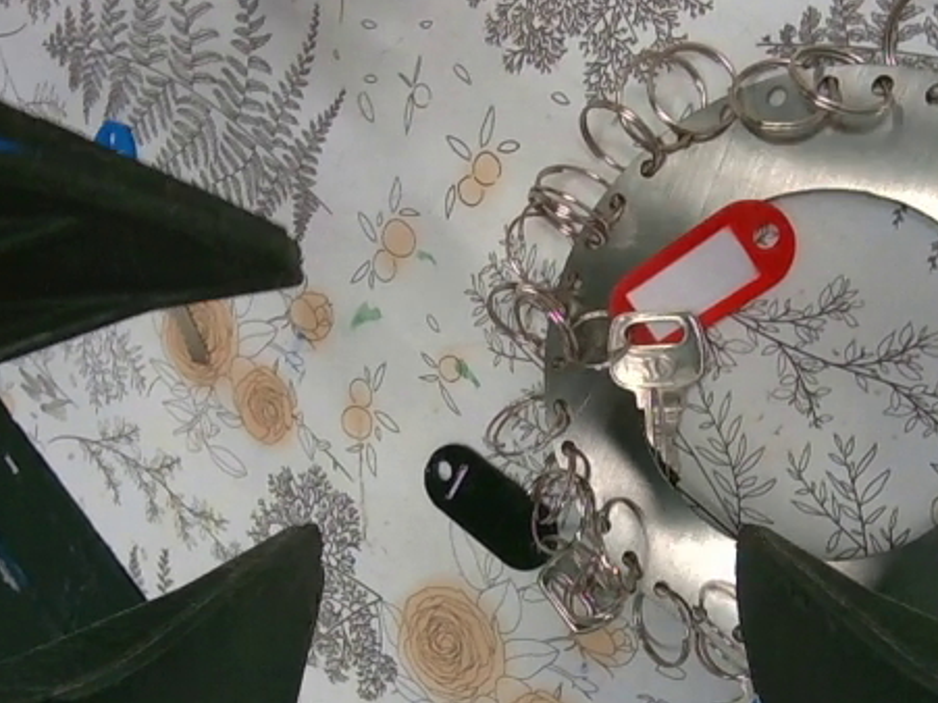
- For a 0.35 inches opening, is the red-capped key at pixel (737, 254) narrow enough? Yes or no?
- No.
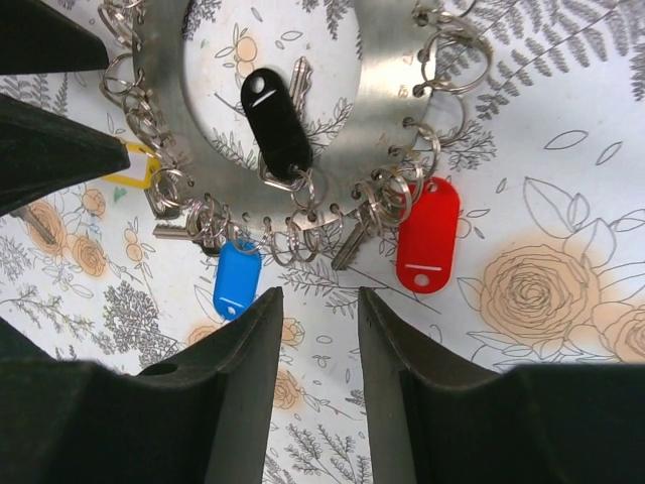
- For a 2 inches opening, is the red tag at pixel (428, 234) narrow enough? Yes or no?
- Yes.
